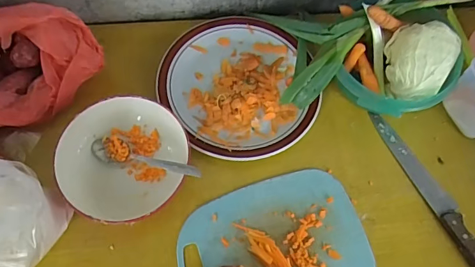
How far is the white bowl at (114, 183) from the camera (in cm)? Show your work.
Opposite edges: (54, 157), (189, 157)
Actual size ~ 18.4 cm
Size in pixels = 189 - 54 = 135 px
Focal length ~ 410 px
Depth = focal length * actual size / size in pixels = 410 * 18.4 / 135 = 55.9 cm
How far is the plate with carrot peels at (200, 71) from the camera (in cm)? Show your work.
Opposite edges: (156, 95), (322, 95)
Actual size ~ 25.1 cm
Size in pixels = 322 - 156 = 166 px
Depth = focal length * actual size / size in pixels = 410 * 25.1 / 166 = 62.0 cm
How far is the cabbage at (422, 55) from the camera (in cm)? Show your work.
Opposite edges: (417, 23), (417, 99)
Actual size ~ 10.7 cm
Size in pixels = 99 - 23 = 76 px
Depth = focal length * actual size / size in pixels = 410 * 10.7 / 76 = 57.7 cm
